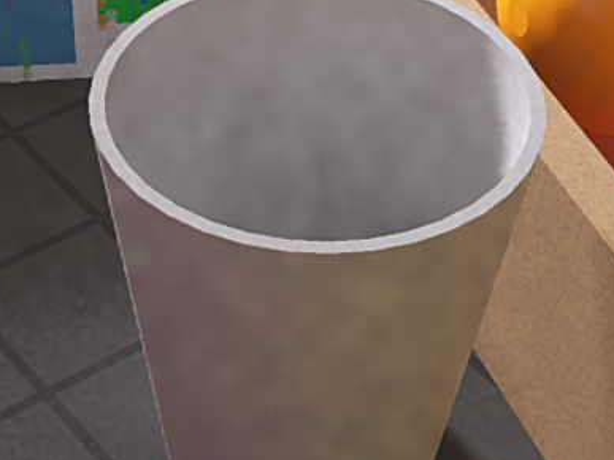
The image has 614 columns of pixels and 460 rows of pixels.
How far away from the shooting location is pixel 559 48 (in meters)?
0.433

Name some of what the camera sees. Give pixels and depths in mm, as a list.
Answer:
- cup (311, 149): 405 mm

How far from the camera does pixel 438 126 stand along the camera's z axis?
1.271 feet

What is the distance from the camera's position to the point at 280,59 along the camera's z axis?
390 millimetres

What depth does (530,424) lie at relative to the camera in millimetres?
420

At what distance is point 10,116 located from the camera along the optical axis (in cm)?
50.4

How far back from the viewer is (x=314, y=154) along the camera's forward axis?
405 millimetres
